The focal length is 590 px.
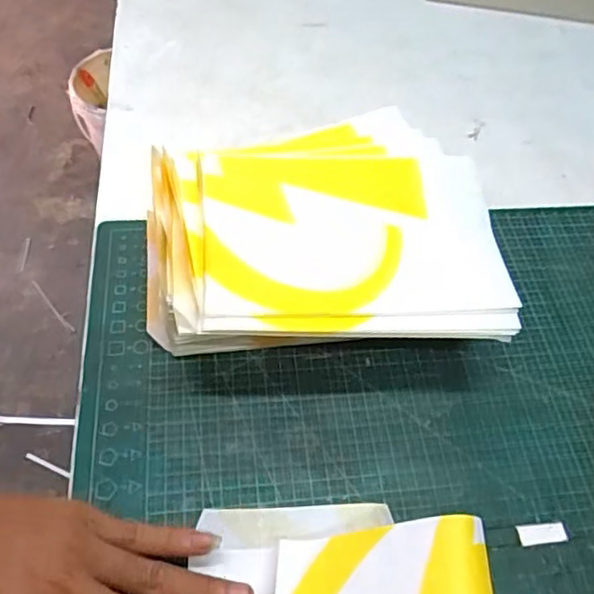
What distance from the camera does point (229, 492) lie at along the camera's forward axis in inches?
12.97

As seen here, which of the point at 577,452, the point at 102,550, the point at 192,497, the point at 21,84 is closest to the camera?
the point at 102,550

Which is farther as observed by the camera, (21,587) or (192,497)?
(192,497)

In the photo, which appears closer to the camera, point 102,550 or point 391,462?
point 102,550

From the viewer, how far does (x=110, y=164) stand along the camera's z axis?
20.00 inches

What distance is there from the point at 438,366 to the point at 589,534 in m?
0.13

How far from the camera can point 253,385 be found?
366mm

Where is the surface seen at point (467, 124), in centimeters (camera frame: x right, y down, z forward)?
(14.9, -15.1, 51.6)

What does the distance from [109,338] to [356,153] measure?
202 mm

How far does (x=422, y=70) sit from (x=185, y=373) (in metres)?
0.37

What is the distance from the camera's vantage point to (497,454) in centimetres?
35.5

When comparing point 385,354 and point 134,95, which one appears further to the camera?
point 134,95

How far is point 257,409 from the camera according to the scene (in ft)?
1.17

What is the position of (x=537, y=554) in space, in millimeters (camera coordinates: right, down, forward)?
(133, 142, 325)

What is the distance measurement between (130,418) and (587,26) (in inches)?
23.92

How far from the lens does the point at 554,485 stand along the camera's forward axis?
347 mm

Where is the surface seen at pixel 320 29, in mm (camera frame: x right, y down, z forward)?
(24, -271, 595)

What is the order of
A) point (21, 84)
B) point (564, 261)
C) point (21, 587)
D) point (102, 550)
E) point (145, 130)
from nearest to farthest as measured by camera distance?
point (21, 587)
point (102, 550)
point (564, 261)
point (145, 130)
point (21, 84)

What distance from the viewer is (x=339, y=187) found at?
37.0cm

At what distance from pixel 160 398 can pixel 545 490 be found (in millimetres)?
235

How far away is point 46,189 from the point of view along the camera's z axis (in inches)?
55.76

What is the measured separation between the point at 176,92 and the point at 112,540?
1.262 ft

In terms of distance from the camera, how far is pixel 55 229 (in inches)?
52.30
